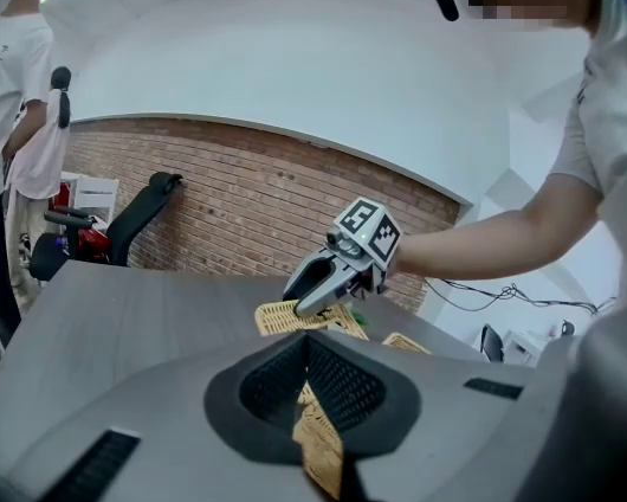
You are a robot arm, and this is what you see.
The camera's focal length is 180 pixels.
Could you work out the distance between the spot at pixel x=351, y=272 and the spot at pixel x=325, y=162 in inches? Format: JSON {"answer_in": 36.0}
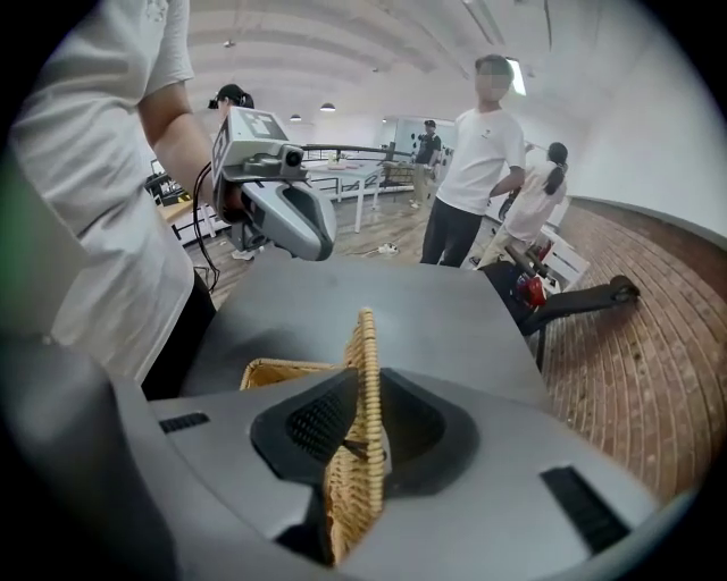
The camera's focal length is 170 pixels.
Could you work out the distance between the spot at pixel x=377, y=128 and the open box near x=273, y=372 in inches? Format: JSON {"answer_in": 266.1}
